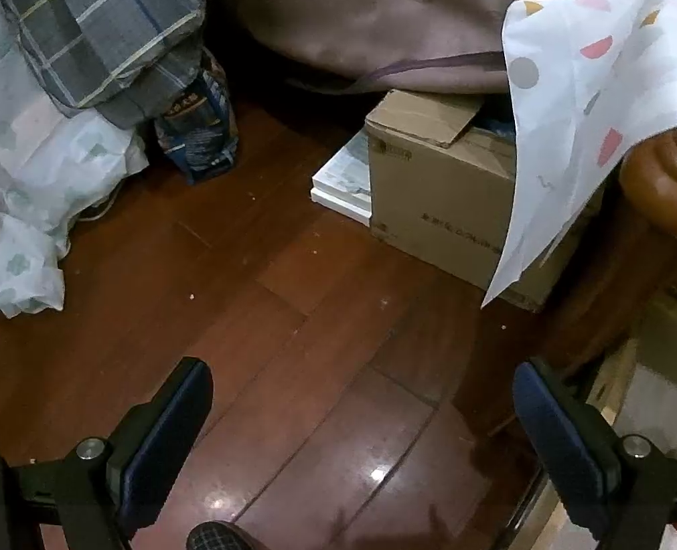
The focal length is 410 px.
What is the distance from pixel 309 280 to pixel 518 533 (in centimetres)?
50.4

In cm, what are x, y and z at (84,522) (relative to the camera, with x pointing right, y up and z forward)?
(-4.4, -4.3, 5.1)

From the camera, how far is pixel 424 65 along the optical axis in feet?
1.66

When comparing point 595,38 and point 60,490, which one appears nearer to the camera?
point 60,490

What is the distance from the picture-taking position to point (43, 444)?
52.4cm

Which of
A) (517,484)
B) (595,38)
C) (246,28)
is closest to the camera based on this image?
(595,38)

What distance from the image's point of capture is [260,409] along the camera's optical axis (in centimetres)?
54.9

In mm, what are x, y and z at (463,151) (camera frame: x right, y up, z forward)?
(146, 144, 453)

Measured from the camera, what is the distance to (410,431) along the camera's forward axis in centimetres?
51.6

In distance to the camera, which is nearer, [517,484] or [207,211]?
[517,484]

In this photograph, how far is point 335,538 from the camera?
449 millimetres

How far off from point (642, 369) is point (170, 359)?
61.3cm

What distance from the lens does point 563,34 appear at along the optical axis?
1.010 ft

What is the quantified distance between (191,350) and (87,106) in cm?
50.1

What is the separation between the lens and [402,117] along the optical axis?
1.595 ft

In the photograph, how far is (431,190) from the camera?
20.15 inches

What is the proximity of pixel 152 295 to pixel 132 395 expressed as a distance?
0.18 metres

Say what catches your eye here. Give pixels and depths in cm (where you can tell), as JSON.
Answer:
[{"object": "dotted white cloth", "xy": [620, 88]}, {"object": "dark wooden floor", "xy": [258, 302], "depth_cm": 64.1}, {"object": "cardboard box", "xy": [439, 189], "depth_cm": 50.0}]
